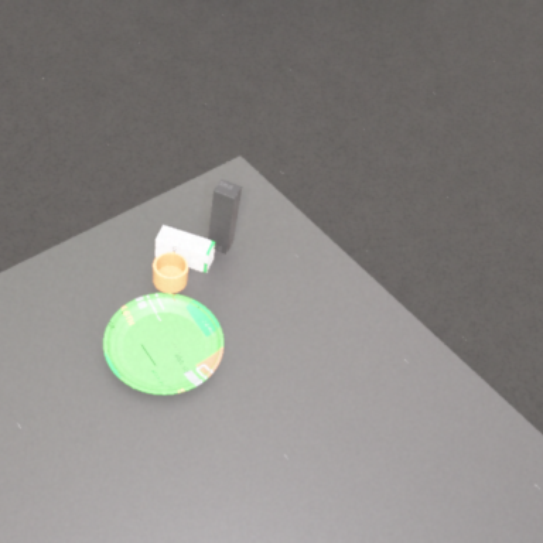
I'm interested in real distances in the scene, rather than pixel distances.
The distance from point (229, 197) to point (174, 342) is 7.0 inches.
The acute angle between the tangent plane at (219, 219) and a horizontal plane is 90°.
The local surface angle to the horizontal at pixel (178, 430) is 0°.
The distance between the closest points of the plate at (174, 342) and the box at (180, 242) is 2.0 inches.
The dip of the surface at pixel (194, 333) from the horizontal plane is 2°.
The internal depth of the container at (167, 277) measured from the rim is 0.9 inches.
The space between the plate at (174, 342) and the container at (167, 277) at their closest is 0.4 inches.
